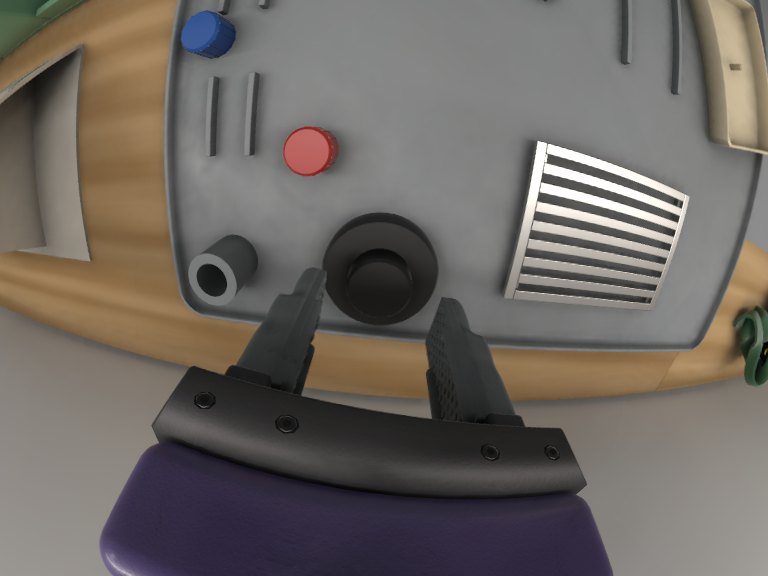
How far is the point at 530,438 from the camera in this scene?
0.215 feet

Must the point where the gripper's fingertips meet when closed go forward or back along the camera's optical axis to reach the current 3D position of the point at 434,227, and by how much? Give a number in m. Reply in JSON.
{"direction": "forward", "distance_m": 0.033}

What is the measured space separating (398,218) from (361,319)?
0.217ft

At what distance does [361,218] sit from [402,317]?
0.065 meters

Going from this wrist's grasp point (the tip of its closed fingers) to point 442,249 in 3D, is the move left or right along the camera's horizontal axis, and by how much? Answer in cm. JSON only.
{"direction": "right", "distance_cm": 3.9}

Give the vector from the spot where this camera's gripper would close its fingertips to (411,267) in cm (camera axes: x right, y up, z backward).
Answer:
(1.8, 2.2, -2.8)

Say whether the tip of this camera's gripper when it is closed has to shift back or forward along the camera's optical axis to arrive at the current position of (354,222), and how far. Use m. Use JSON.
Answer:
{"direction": "forward", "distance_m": 0.020}

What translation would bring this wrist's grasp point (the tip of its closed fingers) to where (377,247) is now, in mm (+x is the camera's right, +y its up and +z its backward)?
(-1, 32, -23)

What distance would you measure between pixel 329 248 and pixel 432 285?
2.51 inches

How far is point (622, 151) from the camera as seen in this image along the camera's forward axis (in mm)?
157

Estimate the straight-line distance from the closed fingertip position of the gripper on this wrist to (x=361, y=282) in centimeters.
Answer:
2.1

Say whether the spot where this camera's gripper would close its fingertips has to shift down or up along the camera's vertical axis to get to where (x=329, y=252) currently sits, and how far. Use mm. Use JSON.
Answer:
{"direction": "up", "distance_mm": 30}

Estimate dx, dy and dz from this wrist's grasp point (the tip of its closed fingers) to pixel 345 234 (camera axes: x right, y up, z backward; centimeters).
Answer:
(-1.9, 3.9, -1.9)

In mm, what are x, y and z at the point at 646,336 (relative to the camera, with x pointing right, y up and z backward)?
(246, -45, -224)

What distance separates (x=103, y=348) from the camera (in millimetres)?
247

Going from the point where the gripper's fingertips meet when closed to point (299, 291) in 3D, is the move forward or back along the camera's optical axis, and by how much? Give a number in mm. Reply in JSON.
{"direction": "back", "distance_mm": 32}

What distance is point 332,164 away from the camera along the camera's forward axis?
0.538ft

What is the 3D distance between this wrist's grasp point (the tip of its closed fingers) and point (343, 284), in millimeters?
41

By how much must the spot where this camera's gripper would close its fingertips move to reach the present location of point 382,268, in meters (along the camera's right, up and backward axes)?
(0.002, 0.020, -0.010)

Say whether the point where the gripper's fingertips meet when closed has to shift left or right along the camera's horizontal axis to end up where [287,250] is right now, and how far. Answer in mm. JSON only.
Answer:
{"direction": "left", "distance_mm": 59}
